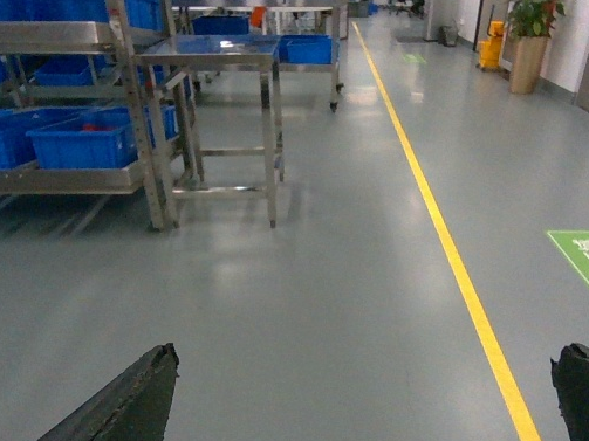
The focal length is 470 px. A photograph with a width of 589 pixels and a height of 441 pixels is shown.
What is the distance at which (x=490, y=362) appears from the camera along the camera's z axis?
4.600 feet

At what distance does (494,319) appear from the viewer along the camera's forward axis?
1.584 metres

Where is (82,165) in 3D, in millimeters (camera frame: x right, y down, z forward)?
(-867, -223, 1992)

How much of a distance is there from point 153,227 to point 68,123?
611 mm

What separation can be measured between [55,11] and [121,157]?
759 mm

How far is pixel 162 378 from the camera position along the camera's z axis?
9.0cm

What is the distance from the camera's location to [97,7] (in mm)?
2163

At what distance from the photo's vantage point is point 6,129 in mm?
2147

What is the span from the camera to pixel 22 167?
201.1 centimetres

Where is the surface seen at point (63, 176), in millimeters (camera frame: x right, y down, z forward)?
(-937, -178, 1980)

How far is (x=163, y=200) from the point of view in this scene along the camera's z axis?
224.6 centimetres

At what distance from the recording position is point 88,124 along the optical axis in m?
2.389

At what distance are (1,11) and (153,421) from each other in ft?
7.829

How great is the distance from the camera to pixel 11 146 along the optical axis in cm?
203.5

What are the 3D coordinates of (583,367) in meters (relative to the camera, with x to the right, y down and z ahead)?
(0.057, 0.029, 0.087)
